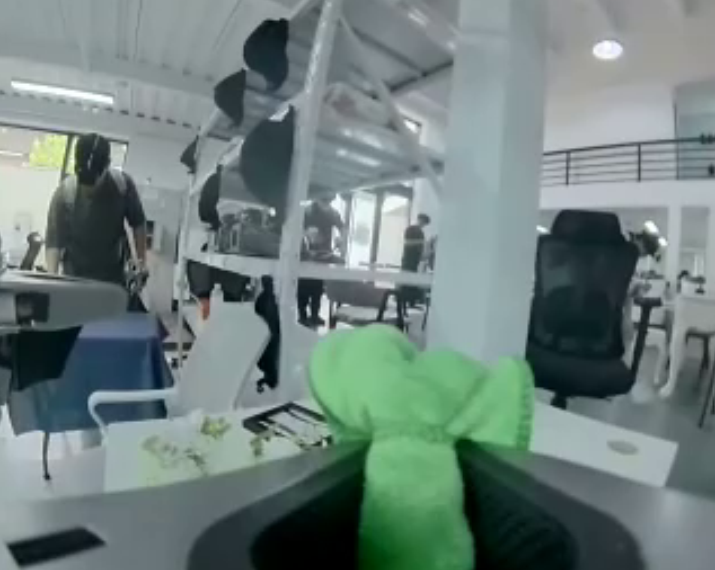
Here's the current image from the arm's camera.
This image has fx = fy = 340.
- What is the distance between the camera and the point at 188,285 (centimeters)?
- approx. 251.2 centimeters
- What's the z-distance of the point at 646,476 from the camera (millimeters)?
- approx. 367 millimeters
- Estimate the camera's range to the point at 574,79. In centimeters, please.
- approx. 489.2 centimeters
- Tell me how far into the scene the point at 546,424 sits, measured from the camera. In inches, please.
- approx. 23.1 inches
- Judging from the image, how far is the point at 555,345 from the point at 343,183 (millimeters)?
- approx. 1290 millimeters
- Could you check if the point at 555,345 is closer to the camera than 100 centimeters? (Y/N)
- N
